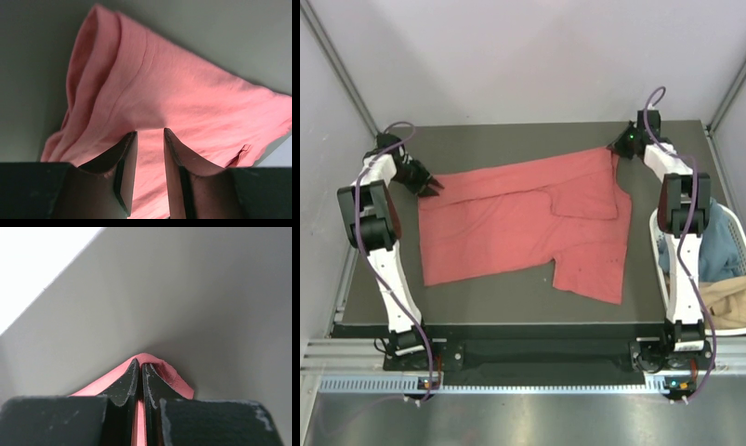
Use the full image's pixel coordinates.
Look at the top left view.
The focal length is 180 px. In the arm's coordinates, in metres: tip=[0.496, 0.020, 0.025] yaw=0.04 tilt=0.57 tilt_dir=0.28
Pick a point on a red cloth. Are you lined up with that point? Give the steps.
Red cloth: pixel (182, 91)
Spot straight below the gripper: (147, 129)
Gap right in the image ~ 0.030 m
Gap up in the image ~ 0.031 m
Image right, in the arm's axes = (cos(yaw), sin(yaw)) = (cos(0.04), sin(0.04)) = (0.999, 0.040)
Image up, in the arm's axes = (-sin(yaw), cos(yaw)) = (-0.040, 0.999)
Move = gap right * image right + gap up * image up = 0.030 * (0.999, 0.040) + 0.031 * (-0.040, 0.999) = (0.029, 0.032) m
Goal = tip + move = (0.496, 0.020) + (0.029, 0.032) = (0.525, 0.052) m
Distance to move = sqrt(0.029**2 + 0.032**2) = 0.043 m
Lined up (within 0.02 m)? 0.043 >= 0.02, so no
